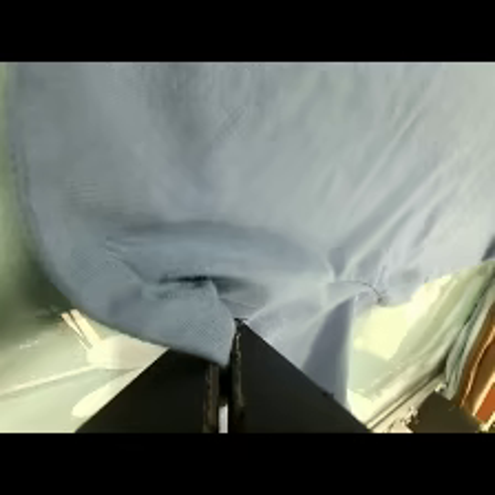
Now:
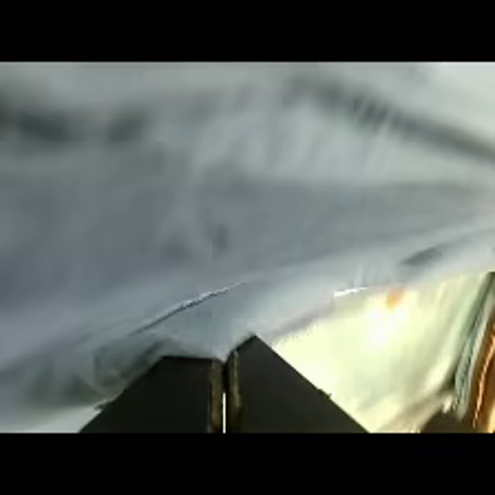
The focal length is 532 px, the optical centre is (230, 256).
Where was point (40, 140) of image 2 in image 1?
out of view
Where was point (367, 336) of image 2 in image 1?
[406, 312]
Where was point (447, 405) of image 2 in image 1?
[438, 390]
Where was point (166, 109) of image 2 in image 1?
out of view
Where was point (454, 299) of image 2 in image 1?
[472, 283]
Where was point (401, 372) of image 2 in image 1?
[417, 353]
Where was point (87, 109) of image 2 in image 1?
out of view
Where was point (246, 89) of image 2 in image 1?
out of view
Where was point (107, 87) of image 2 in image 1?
out of view
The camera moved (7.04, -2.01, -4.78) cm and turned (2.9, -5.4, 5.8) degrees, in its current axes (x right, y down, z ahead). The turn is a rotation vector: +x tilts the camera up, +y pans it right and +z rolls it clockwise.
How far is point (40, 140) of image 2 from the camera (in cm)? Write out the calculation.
Match in image 1: out of view, so can't triangulate
Estimated depth: about 18.6 cm
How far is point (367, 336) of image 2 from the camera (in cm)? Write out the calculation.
Match in image 1: (406, 312)
Lens distortion: small
Without the rotation = (406, 312) rotated by (-2.9, 5.4, -5.8) degrees = (471, 320)
Disparity in x = 471 - 367 = 104 px
Pixels from centre = 471 - 230 = 241 px
Depth = (focal length * move right - pixels from centre * move ahead) / disparity = (532 * 7.04 - 241 * (-4.78)) / 104 = (3745.28 - (-1151.98)) / 104 = 4897.26 / 104 = 47.1 cm
